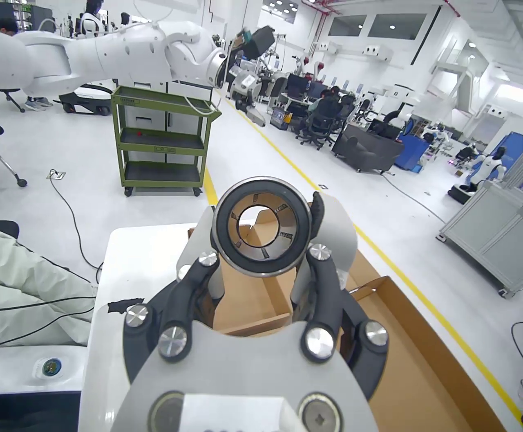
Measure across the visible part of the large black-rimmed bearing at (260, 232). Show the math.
Actual span ≈ 5.3 cm
Edge pixels: (252, 276), (271, 177)
Span in pixels = √((271 − 252)² + (276 − 177)²) = 101 px
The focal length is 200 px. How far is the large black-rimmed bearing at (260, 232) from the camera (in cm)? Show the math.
Depth = focal length × actual span / span in pixels = 200 × 5.3 / 101 = 10.5 cm
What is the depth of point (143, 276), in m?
0.53
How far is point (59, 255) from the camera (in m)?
1.06
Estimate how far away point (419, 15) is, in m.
4.36
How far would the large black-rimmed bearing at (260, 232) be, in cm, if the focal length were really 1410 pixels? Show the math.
Depth = focal length × actual span / span in pixels = 1410 × 5.3 / 101 = 74.0 cm
